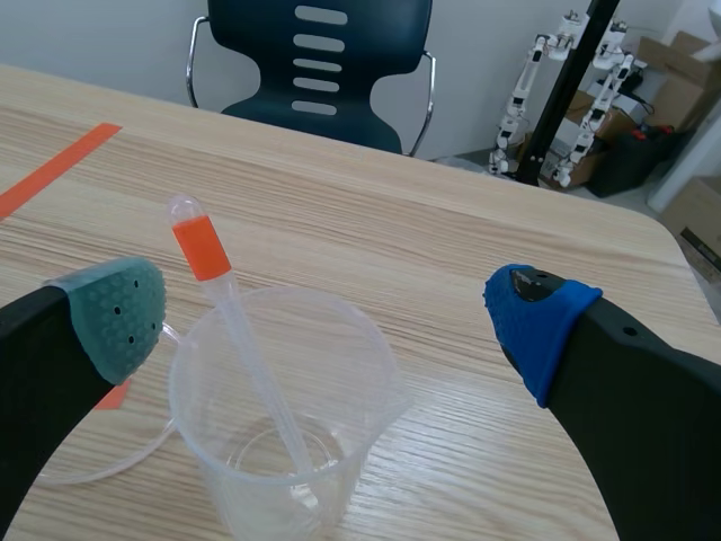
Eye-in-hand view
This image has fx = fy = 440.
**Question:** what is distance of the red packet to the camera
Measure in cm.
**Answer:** Not found.

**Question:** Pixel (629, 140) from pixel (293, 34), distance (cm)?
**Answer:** 141.9

